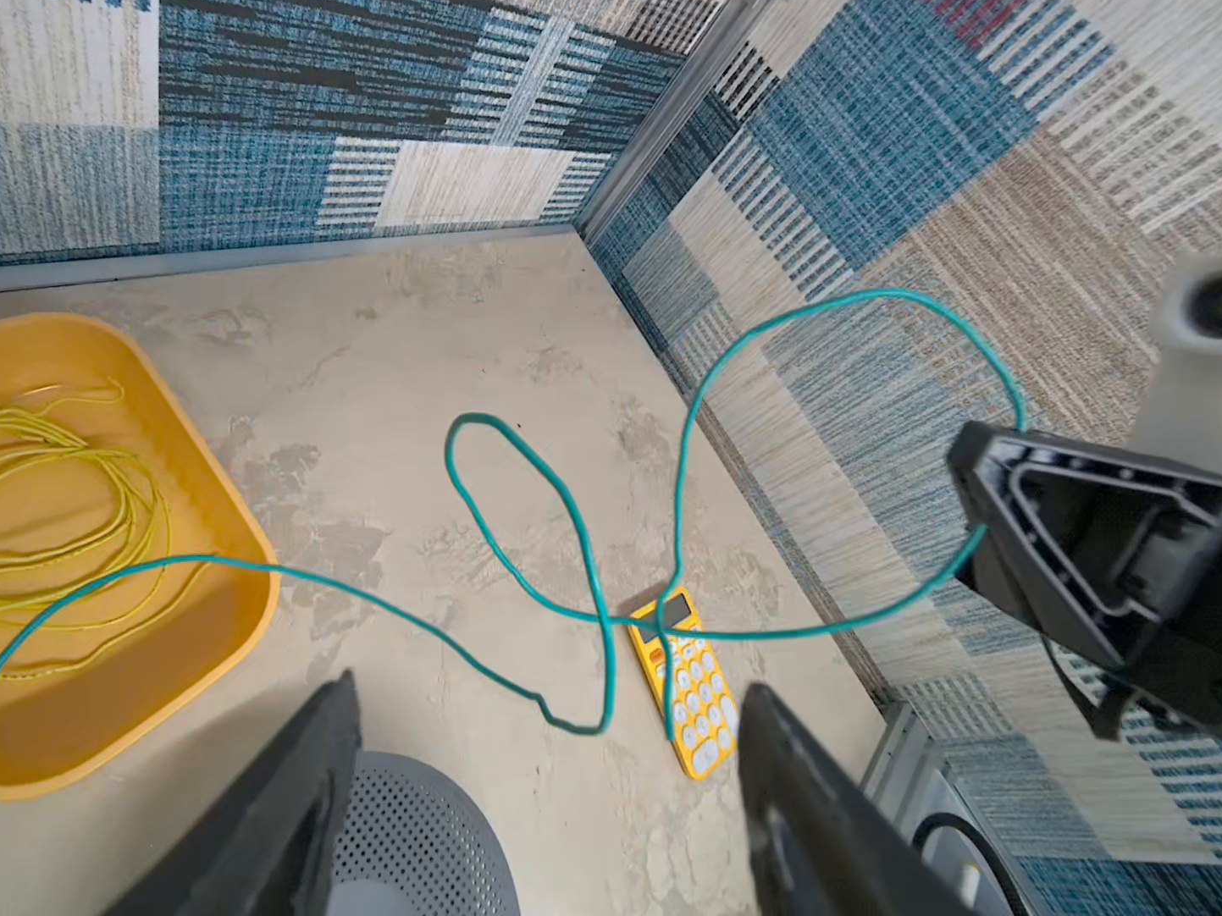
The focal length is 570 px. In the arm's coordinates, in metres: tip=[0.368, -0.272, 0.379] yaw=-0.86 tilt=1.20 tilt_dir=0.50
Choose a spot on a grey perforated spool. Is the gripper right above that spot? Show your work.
Grey perforated spool: at (419, 843)
Going straight down, the gripper lands at: (254, 842)
Gap right in the picture ≈ 0.082 m
Gap up in the picture ≈ -0.002 m
Picture right, in the arm's axes = (cos(yaw), sin(yaw)) = (cos(-0.86), sin(-0.86)) = (0.652, -0.758)
Picture up, in the arm's axes = (-sin(yaw), cos(yaw)) = (0.758, 0.652)
Move = gap right × picture right + gap up × picture up = 0.082 × (0.652, -0.758) + (-0.002) × (0.758, 0.652) = (0.052, -0.063) m
New position = tip + move = (0.368, -0.272) + (0.052, -0.063) = (0.420, -0.335) m
Distance to move = √(0.052² + (-0.063)²) = 0.082 m
Lined up (within 0.02 m)? 0.082 ≥ 0.02, so no
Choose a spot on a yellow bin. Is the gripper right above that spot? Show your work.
Yellow bin: at (41, 731)
Going straight down, the gripper lands at: (254, 842)
Gap right in the picture ≈ -0.124 m
Gap up in the picture ≈ 0.045 m
Picture right, in the arm's axes = (cos(yaw), sin(yaw)) = (cos(-0.86), sin(-0.86)) = (0.652, -0.758)
Picture up, in the arm's axes = (-sin(yaw), cos(yaw)) = (0.758, 0.652)
Move = gap right × picture right + gap up × picture up = -0.124 × (0.652, -0.758) + 0.045 × (0.758, 0.652) = (-0.047, 0.123) m
New position = tip + move = (0.368, -0.272) + (-0.047, 0.123) = (0.321, -0.149) m
Distance to move = √((-0.047)² + 0.123²) = 0.132 m
Lined up (within 0.02 m)? 0.132 ≥ 0.02, so no
